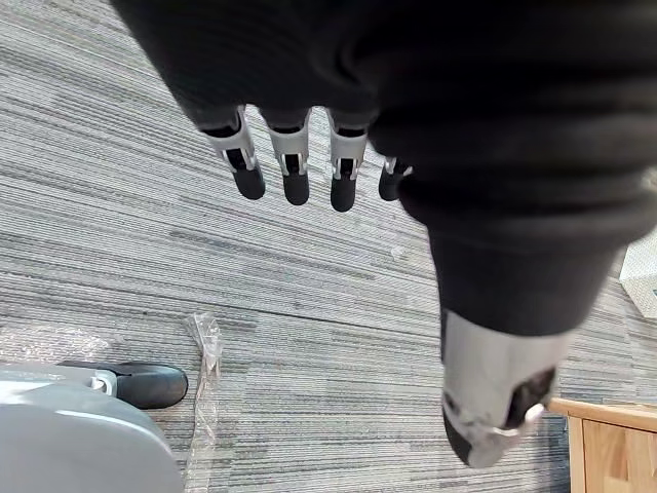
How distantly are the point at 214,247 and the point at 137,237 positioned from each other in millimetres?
124

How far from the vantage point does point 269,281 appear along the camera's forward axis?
61.5 cm

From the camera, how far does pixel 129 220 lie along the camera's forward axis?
1.778ft

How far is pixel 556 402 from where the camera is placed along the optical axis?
85.1cm

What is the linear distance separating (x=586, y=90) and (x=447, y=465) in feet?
2.85

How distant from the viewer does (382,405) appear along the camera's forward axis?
673mm

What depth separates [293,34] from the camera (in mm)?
44

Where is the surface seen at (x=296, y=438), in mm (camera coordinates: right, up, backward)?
(-76, -339, -584)

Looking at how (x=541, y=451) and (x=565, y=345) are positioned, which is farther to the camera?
(x=541, y=451)

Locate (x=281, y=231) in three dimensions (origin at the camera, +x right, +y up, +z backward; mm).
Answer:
(-114, 52, -645)

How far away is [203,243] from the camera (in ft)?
1.90

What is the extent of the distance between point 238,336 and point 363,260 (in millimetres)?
315

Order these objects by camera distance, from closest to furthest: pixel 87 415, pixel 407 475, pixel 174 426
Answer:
pixel 87 415 → pixel 174 426 → pixel 407 475

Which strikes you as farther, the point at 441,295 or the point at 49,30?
the point at 49,30

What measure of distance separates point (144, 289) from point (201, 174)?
0.24 meters

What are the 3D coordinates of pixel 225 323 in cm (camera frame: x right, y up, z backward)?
(-20.3, -12.1, -56.7)

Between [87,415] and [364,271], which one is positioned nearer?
[87,415]

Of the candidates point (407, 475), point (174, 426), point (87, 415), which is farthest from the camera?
point (407, 475)

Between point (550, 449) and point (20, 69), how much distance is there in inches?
57.34

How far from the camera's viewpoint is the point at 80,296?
49.7 centimetres

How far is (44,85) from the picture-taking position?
1.744ft

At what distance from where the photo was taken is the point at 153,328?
1.734 ft

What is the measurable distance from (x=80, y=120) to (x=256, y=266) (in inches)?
15.43
